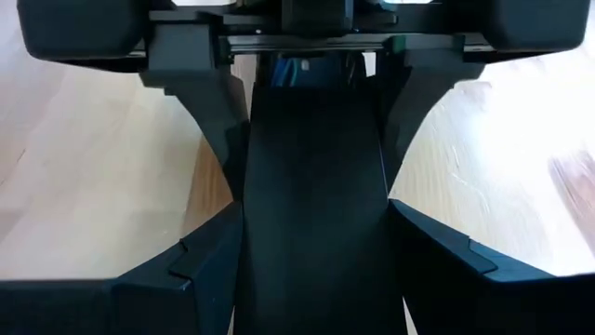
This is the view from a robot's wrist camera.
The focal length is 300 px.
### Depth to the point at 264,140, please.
4.2 inches.

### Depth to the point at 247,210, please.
3.7 inches.

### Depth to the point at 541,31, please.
2.8 inches.

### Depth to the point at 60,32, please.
2.6 inches.

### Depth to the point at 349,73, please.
5.2 inches.

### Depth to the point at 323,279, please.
3.4 inches.

